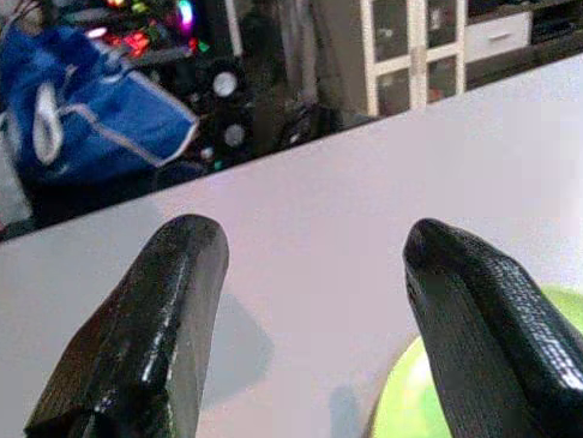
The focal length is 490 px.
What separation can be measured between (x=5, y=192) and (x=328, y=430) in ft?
1.748

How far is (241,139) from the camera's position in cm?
104.2

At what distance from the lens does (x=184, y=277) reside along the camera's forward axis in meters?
0.075

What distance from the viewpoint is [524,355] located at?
0.063m

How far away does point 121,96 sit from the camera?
74.0cm

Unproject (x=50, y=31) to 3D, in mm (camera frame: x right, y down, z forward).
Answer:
(-346, -269, 681)

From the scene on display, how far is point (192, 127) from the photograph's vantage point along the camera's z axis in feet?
2.645

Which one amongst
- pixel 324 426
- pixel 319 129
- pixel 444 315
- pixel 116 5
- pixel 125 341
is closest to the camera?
pixel 125 341

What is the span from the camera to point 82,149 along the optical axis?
68.6 centimetres

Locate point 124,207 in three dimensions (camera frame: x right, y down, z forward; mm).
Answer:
(-214, -16, 620)

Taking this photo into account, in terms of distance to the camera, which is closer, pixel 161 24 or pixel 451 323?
pixel 451 323

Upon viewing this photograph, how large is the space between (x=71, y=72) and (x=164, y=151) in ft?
0.584

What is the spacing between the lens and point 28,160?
0.638m

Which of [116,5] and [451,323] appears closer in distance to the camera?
[451,323]

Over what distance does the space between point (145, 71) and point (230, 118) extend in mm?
194

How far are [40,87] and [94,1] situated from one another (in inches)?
20.63

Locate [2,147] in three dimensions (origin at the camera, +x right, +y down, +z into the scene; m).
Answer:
(-0.367, -0.092, 0.607)

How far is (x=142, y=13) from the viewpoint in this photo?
44.22 inches

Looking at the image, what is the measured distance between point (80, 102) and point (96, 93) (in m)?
0.035

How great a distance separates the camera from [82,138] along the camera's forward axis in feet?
2.244

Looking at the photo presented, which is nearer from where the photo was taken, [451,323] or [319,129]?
[451,323]

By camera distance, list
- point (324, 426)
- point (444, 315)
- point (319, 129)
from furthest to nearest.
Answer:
point (319, 129), point (324, 426), point (444, 315)

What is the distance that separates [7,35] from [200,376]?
2.459 ft
